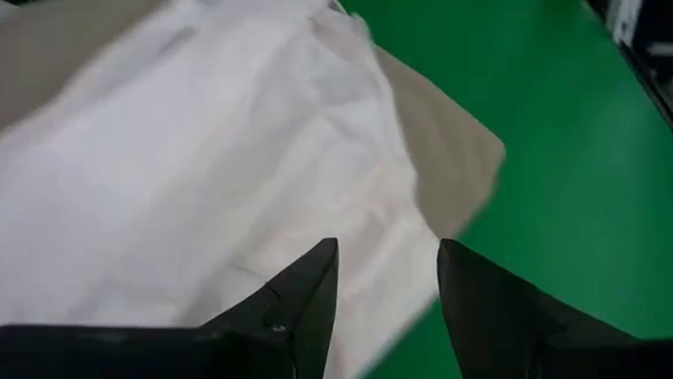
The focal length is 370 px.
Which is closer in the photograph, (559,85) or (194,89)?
(194,89)

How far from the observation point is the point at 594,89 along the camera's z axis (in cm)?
33.7

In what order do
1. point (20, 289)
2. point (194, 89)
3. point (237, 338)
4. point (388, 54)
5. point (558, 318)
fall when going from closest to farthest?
point (237, 338) → point (558, 318) → point (20, 289) → point (194, 89) → point (388, 54)

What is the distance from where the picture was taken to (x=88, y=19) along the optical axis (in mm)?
217

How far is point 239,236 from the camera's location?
183 millimetres

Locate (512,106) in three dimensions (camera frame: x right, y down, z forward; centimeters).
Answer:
(14.9, -7.0, 31.2)

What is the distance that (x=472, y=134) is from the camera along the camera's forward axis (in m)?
0.285

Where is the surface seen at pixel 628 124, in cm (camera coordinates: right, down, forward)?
(25.4, -5.6, 31.6)

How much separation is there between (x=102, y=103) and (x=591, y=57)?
1.374ft

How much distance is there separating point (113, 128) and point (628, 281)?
31.2cm

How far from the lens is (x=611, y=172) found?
0.284 m

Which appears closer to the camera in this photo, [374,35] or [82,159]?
[82,159]

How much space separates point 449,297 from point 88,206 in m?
0.154

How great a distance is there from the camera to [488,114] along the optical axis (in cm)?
30.2

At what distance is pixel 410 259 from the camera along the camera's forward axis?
19.5 cm

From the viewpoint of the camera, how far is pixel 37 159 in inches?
6.24

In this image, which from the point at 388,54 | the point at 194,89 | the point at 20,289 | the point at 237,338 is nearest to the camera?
the point at 237,338

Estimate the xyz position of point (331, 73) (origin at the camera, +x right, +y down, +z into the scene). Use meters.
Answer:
(-0.003, -0.073, 0.234)

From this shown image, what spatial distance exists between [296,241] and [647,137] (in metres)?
0.318

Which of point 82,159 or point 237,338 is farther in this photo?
point 82,159

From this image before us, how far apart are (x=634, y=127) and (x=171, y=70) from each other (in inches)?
14.34

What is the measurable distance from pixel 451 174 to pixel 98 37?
0.233 metres

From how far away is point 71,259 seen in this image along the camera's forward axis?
155mm
